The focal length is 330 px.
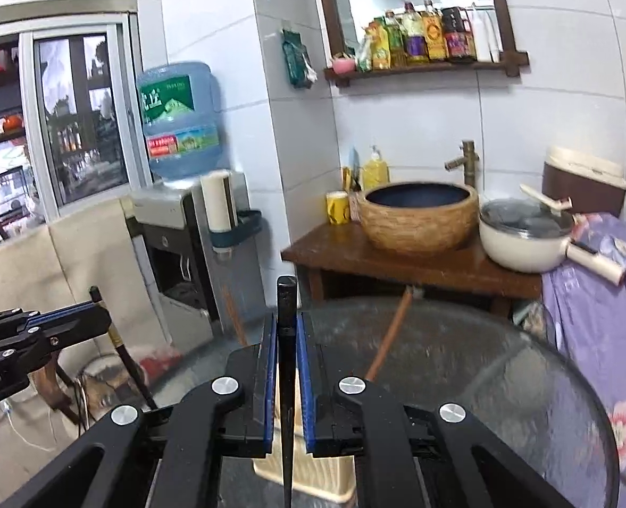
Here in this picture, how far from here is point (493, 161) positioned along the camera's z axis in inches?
39.99

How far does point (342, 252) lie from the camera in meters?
1.012

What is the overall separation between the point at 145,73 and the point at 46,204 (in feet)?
1.827

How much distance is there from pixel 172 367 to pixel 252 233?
1.865ft

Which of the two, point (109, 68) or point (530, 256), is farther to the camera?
point (109, 68)

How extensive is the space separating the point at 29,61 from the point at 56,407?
3.496 ft

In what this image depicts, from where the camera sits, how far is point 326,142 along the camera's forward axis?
1.246m

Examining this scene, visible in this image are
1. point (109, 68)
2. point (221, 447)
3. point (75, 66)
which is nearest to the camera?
point (221, 447)

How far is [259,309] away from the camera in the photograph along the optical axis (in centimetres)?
129.5

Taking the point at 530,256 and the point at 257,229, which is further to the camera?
the point at 257,229

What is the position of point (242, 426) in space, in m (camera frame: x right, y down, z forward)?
(-0.015, 0.040, 0.067)

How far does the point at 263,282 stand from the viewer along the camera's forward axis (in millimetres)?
1284

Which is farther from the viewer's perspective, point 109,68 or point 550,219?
point 109,68

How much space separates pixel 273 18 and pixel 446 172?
32.64 inches

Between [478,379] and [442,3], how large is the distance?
3.634ft

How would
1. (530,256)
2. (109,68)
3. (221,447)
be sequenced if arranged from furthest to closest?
(109,68), (530,256), (221,447)

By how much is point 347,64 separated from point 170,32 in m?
0.735

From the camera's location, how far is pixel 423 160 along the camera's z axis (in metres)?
1.157

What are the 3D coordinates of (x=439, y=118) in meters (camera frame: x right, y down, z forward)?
(0.469, -0.485, 1.059)

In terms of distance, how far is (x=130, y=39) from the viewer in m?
0.925

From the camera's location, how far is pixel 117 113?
0.992m

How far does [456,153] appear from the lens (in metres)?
1.081

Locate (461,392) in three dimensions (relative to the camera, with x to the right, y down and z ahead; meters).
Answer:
(0.238, 0.219, 0.447)
